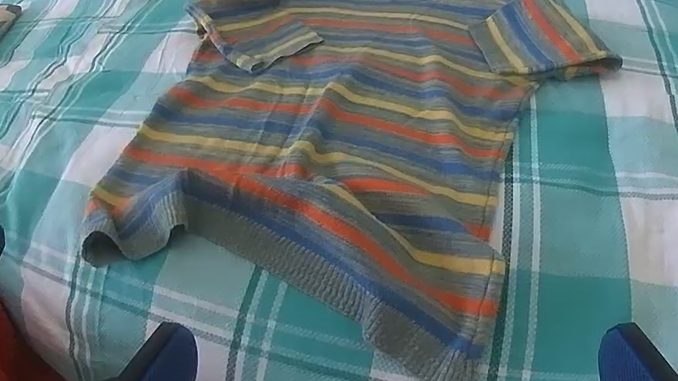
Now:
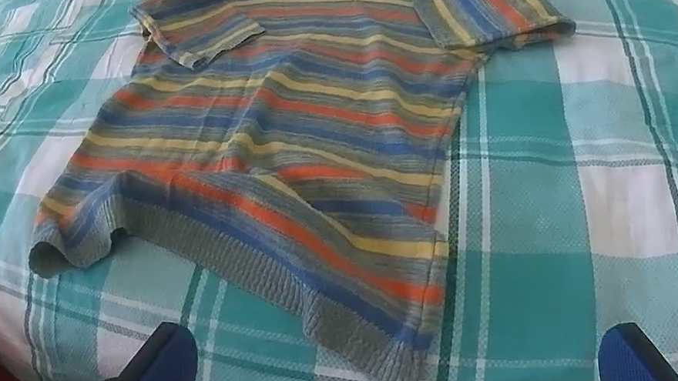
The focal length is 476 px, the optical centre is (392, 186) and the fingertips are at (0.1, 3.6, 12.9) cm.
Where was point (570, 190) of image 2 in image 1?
[612, 219]
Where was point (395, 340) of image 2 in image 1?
[449, 349]
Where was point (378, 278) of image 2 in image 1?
[436, 290]
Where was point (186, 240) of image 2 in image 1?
[246, 241]
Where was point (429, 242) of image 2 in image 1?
[487, 260]
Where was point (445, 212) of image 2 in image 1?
[499, 232]
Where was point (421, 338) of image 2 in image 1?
[475, 348]
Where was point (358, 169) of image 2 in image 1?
[418, 185]
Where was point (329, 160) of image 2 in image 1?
[389, 174]
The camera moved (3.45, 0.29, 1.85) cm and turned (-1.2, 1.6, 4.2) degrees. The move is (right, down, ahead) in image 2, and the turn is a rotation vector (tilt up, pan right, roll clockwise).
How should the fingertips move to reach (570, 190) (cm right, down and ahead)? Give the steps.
Same point in image 1: (612, 219)
Lens distortion: too large to triangulate
Depth by eye ≈ 34.2 cm
Right of the camera ≈ 13.5 cm
Down from the camera ≈ 0.3 cm
From the fingertips = (right, down, depth) - fingertips = (13.5, 0.3, 34.2) - (0.1, 3.6, 12.9) = (13.4, -3.3, 21.3) cm
Would closing now pinch that exact spot? no
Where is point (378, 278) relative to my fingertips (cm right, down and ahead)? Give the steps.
Same point in image 1: (436, 290)
Lens distortion: small
Corrected for the turn = (436, 290) rotated by (1.2, -1.6, -4.2) degrees = (430, 276)
Shift in x = 430 - 378 = 52 px
Pixels from centre = 430 - 392 = 38 px
Depth = (focal length × move right - pixels from centre × move ahead) / shift = (476 × 3.45 - 38 × 1.85) / 52 = (1642.2 - 70.3) / 52 = 1571.9 / 52 = 30.2 cm
Right of the camera = (x - centre x) × depth / focal length = (378 - 392) × 30.2 / 476 = -0.9 cm
Down from the camera = (y - centre y) × depth / focal length = (278 - 186) × 30.2 / 476 = 5.8 cm
From the fingertips = (right, down, depth) - fingertips = (-0.9, 5.8, 30.2) - (0.1, 3.6, 12.9) = (-1.0, 2.2, 17.3) cm
Would closing now pinch that exact spot? no
